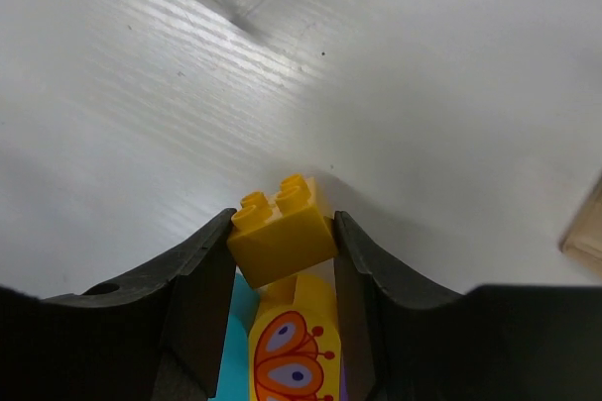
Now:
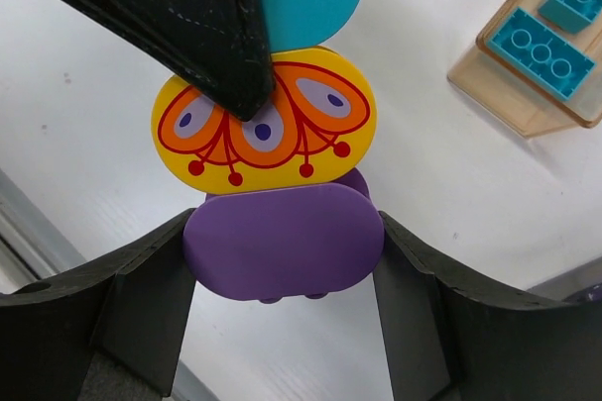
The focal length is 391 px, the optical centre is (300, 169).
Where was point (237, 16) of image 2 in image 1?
moved
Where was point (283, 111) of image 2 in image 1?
moved
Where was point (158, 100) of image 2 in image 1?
moved
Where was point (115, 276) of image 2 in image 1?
on the gripper
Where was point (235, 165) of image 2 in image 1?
moved
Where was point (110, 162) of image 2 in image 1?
out of view
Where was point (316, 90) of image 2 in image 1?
moved
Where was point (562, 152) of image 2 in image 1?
out of view
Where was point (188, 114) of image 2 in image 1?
moved
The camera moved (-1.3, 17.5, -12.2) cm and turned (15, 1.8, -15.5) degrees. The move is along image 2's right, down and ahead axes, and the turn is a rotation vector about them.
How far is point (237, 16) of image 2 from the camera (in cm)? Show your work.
In image 1: it moved, so can't triangulate
Estimated depth ~ 9.2 cm
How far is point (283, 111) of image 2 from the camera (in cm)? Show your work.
In image 1: it moved, so can't triangulate
Estimated depth ~ 10.9 cm
